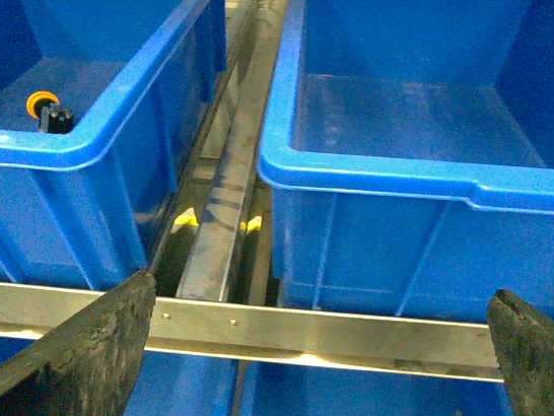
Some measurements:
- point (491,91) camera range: 66 cm
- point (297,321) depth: 31 cm
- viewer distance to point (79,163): 23 cm
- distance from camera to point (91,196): 26 cm
